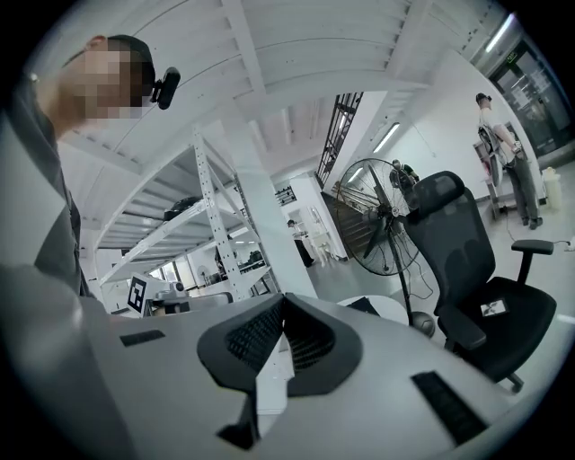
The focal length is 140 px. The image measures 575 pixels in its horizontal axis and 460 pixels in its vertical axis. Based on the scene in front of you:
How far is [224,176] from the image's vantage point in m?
1.081

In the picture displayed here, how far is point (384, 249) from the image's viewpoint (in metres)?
0.809

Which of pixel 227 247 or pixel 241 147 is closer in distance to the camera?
pixel 227 247

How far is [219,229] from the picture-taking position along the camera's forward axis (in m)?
0.547

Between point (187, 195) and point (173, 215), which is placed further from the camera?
point (187, 195)

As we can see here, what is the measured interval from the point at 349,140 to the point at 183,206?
382.0 cm

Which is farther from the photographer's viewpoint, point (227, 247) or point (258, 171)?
point (258, 171)

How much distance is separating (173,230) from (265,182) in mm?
721

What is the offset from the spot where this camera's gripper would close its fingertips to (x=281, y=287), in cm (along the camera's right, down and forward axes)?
(-3.6, 37.9, 83.0)

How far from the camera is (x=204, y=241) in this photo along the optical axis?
3.819ft

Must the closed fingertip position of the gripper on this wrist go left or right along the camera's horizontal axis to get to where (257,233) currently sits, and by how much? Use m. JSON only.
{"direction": "left", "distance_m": 0.221}

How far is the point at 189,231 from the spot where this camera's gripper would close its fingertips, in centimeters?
91.4

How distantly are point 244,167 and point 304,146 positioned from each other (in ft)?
21.002

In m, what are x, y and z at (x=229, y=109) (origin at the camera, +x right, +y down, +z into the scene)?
(-0.652, -1.332, 1.162)

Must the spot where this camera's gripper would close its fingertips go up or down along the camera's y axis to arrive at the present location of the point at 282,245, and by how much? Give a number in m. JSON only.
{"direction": "down", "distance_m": 0.080}

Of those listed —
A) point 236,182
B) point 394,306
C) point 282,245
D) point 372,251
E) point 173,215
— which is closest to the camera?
point 394,306

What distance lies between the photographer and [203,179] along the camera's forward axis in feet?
1.880

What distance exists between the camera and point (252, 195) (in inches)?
40.16

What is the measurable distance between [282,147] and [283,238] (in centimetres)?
668.5

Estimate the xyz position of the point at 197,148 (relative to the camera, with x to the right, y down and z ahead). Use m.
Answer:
(-0.496, -0.434, 0.600)

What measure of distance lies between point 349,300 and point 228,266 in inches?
27.45

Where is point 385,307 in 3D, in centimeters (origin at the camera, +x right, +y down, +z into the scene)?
(47.1, 38.5, 51.0)

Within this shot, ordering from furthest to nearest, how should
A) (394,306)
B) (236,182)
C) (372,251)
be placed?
(236,182)
(372,251)
(394,306)

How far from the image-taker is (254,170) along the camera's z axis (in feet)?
3.446

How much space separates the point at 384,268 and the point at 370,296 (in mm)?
288

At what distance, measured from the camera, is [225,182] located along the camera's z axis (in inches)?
46.77

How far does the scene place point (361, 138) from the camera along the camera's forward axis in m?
2.587
